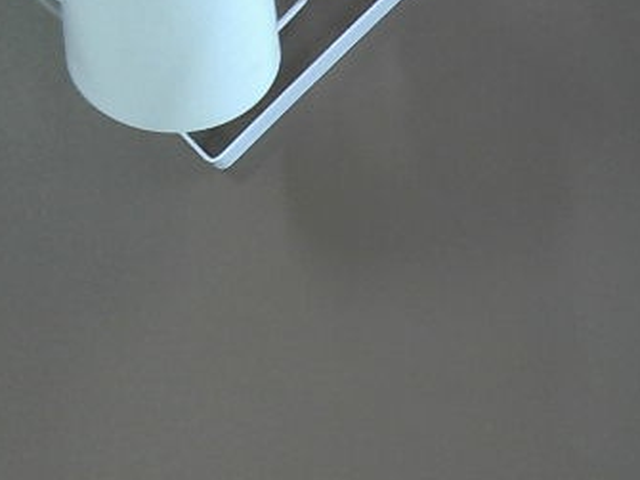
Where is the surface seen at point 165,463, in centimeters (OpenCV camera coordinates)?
(-6.5, 9.4, 37.8)

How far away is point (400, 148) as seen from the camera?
387mm

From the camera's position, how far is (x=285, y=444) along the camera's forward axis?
1.225ft

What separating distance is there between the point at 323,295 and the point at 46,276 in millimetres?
119

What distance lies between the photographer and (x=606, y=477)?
35.2 centimetres

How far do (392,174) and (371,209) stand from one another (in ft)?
0.058

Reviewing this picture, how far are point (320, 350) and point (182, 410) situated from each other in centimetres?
6.3

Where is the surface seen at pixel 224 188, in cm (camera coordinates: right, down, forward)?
(-4.1, -2.2, 39.4)

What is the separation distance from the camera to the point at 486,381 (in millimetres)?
365

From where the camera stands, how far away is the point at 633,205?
36.5 centimetres

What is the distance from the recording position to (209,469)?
1.232 ft

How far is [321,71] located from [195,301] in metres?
0.114

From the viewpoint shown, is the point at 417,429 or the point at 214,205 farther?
the point at 214,205

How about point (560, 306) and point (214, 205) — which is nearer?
point (560, 306)

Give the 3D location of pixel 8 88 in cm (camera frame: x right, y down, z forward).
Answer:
(-13.6, -6.6, 40.9)

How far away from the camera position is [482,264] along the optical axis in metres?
0.373

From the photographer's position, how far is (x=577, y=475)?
35.4cm

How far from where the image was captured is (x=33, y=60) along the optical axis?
0.410 m

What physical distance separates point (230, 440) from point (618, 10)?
0.248 meters

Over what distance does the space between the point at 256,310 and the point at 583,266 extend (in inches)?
5.51
